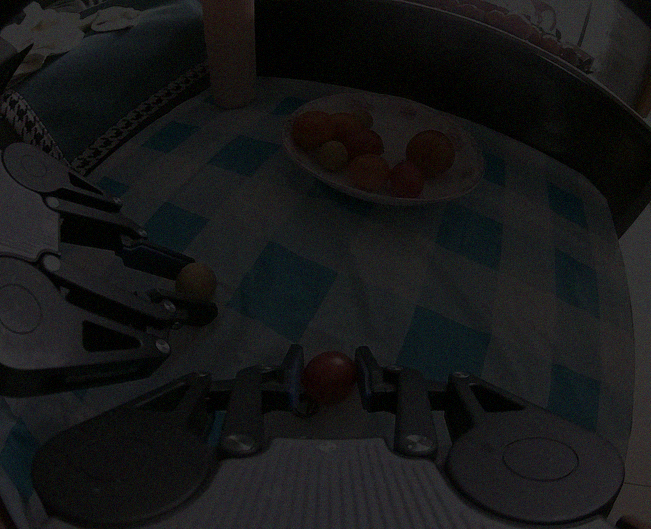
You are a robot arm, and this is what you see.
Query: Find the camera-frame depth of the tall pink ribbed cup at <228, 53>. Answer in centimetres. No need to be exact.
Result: 25 centimeters
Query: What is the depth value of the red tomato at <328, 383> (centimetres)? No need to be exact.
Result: 12 centimeters
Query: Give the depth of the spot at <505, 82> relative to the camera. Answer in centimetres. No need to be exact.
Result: 24 centimeters
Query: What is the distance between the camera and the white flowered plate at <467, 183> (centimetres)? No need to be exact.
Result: 21 centimeters
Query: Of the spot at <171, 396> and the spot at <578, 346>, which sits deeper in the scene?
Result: The spot at <578, 346>
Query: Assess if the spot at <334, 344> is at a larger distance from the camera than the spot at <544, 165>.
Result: Nope
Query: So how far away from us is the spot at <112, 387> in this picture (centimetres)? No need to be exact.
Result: 15 centimeters
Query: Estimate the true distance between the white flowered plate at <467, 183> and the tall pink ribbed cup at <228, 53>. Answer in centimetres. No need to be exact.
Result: 29 centimeters
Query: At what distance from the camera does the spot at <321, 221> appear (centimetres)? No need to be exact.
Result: 22 centimeters
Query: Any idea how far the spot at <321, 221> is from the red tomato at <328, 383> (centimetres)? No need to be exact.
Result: 13 centimeters
